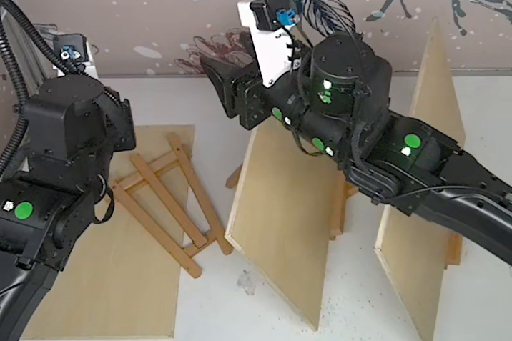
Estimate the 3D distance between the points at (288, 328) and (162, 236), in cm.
27.9
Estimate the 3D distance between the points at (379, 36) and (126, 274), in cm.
74.6
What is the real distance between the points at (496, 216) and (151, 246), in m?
0.658
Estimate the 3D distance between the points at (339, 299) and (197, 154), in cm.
40.3
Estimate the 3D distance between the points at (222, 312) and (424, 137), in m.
0.538
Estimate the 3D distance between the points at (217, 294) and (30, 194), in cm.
51.4
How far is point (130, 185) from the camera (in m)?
0.994
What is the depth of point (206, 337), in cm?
85.4
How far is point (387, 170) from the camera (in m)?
0.477
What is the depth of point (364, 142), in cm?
48.7
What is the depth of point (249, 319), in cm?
87.6
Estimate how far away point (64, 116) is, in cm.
45.1
